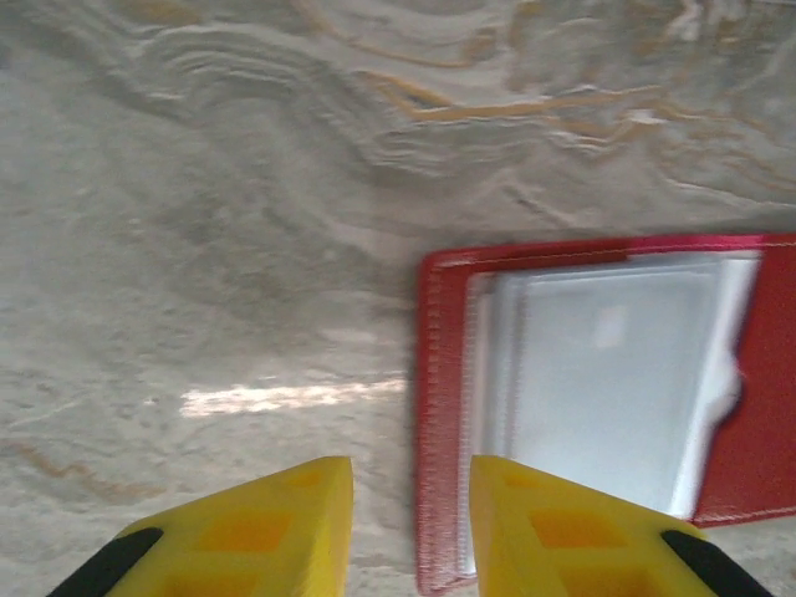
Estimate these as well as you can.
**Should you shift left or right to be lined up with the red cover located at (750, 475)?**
Right.

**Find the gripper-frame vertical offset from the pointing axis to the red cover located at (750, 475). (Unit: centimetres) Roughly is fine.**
Down 5 centimetres.

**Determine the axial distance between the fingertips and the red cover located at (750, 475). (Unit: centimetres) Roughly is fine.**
Roughly 6 centimetres.

